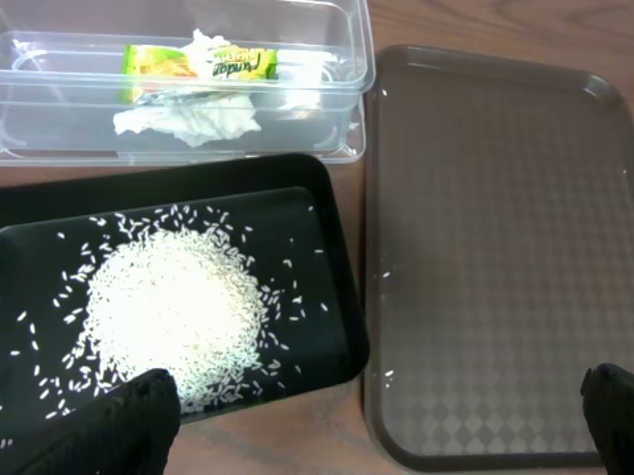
(1) Is the gripper going to be short of the black tray at pixel column 12, row 255 even after moving 12 in in the direction it points? Reply YES or NO.
Solution: NO
(2) Which way is the black tray at pixel column 12, row 255, left or right of the gripper jaws?
Solution: left
